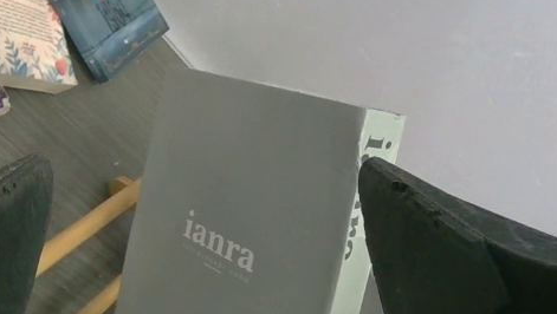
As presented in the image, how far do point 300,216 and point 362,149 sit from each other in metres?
0.049

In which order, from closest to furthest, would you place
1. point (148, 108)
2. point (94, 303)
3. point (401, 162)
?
1. point (94, 303)
2. point (148, 108)
3. point (401, 162)

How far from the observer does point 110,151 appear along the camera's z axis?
0.554 meters

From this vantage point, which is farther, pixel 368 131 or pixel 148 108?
pixel 148 108

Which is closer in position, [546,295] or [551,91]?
[546,295]

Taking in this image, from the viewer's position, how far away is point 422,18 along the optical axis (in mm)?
635

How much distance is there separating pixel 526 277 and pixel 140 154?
21.75 inches

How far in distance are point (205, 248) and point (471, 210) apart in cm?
21.7

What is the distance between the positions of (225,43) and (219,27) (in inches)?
0.99

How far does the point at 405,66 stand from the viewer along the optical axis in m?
0.691

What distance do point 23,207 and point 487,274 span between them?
0.337 ft

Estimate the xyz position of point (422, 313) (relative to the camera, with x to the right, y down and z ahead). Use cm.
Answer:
(2.9, 3.2, 11.3)

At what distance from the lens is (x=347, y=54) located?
0.691 metres

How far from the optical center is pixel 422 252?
4.44 inches

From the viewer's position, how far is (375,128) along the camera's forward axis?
260mm

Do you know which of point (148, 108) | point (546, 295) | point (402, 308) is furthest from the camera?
point (148, 108)

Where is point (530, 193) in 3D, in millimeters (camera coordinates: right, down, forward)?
(372, 51, 822)

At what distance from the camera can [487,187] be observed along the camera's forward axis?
32.66 inches

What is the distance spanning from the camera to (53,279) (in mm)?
461

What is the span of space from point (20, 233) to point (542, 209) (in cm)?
86.3

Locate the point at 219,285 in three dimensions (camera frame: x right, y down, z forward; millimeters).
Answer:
(-35, 74, 303)

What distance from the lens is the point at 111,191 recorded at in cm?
53.7
